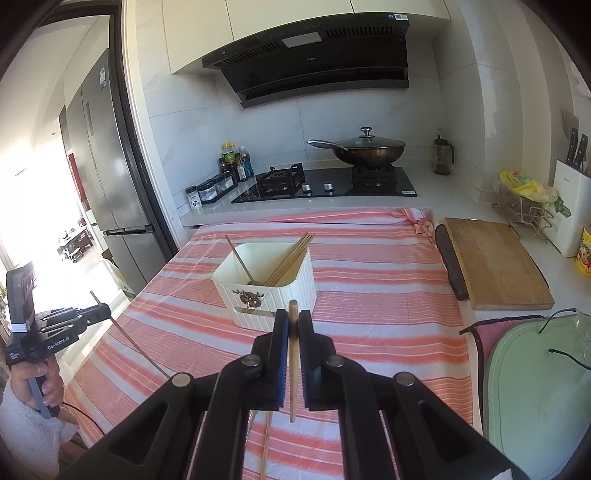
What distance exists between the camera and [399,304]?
1.329 feet

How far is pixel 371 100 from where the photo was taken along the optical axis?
91.2cm

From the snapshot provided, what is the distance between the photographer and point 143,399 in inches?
11.97

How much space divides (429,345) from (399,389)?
32.9cm

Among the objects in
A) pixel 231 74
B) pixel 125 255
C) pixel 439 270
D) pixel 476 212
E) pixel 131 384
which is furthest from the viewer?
pixel 125 255

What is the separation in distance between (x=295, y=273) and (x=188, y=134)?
98.7cm

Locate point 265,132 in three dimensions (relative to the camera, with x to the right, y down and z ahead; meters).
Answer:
(-0.156, -0.718, 1.182)

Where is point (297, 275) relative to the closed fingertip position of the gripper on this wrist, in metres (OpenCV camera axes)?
(0.008, -0.005, 0.225)

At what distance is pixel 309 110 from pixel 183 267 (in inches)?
39.46

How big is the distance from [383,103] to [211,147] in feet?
3.157

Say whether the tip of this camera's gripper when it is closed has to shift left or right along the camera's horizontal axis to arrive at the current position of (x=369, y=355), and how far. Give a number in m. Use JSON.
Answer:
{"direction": "right", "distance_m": 0.128}

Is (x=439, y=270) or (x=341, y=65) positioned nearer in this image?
(x=439, y=270)

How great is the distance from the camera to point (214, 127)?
112.3 cm

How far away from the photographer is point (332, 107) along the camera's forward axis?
99.6cm

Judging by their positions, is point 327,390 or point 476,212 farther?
point 476,212

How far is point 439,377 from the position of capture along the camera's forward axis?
0.256 m

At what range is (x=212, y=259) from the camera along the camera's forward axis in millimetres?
686

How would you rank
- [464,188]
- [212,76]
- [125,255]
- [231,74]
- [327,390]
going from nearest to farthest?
[327,390] < [464,188] < [231,74] < [212,76] < [125,255]

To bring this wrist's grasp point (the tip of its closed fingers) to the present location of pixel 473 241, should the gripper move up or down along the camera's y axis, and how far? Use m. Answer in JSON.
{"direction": "up", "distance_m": 0.068}

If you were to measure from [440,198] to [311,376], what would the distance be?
32.13 inches

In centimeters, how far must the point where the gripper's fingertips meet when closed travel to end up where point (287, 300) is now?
22.6

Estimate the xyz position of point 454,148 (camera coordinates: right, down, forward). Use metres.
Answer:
(0.744, -0.489, 0.757)

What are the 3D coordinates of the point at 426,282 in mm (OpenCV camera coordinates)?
(293, 59, 430)

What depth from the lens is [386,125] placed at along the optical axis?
3.149 feet

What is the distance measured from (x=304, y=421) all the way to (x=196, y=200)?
979mm

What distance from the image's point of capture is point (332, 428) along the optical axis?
247 mm

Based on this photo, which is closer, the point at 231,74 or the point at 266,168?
the point at 231,74
